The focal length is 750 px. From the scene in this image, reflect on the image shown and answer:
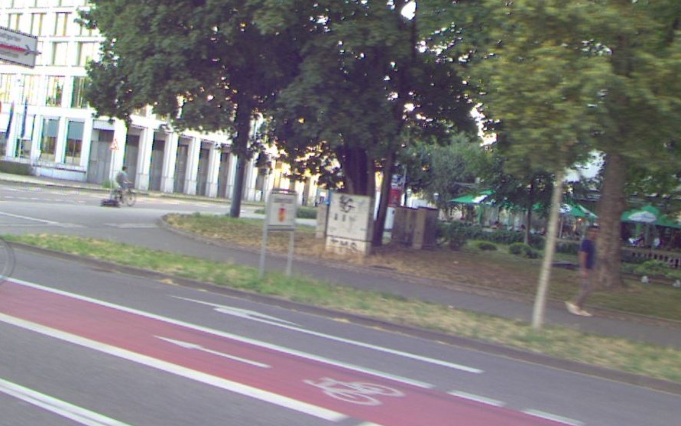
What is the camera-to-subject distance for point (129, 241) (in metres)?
18.9

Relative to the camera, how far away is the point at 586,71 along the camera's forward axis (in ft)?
32.9

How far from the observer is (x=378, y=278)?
17.1m

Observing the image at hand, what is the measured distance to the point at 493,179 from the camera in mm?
38240

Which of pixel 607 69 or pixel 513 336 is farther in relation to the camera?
pixel 513 336

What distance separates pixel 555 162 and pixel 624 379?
9.50 ft

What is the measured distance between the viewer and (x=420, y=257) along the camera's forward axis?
20.0 meters

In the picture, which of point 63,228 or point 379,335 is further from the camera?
point 63,228

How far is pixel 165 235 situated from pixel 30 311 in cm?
1328

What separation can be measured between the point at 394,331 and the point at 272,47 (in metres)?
11.2

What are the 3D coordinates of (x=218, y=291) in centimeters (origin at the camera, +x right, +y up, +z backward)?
(-206, -128, -1264)

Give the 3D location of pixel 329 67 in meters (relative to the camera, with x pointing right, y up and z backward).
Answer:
(-0.26, 2.95, -15.92)

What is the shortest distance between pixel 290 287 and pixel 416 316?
97.4 inches

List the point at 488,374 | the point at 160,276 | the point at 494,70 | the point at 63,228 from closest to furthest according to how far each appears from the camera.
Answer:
the point at 488,374 < the point at 494,70 < the point at 160,276 < the point at 63,228

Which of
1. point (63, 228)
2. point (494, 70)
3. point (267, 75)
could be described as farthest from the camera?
point (63, 228)

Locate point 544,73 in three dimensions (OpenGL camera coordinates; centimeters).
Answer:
(261, 172, -991)

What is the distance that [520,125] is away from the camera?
455 inches

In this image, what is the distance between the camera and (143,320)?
8.92 m

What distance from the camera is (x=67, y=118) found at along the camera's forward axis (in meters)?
74.5

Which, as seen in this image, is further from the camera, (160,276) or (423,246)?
(423,246)

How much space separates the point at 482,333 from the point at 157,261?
22.2 ft

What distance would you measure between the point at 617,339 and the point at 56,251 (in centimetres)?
1048

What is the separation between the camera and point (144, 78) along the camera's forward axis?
709 inches
